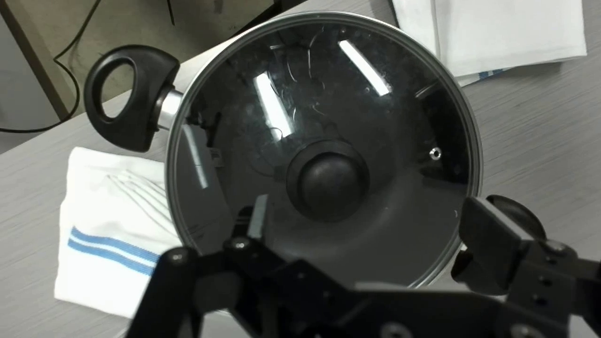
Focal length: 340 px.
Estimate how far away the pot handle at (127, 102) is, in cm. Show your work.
Physical size ≈ 7.9 cm
Edges: (112, 143), (150, 46)
Size in pixels = √((150 − 112)² + (143 − 46)²) = 104 px
Distance from the camera = focal length × physical size ÷ size in pixels = 340 × 7.9 ÷ 104 = 25.8 cm
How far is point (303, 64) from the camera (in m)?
0.26
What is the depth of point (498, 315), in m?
0.08
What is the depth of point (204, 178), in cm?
27.0
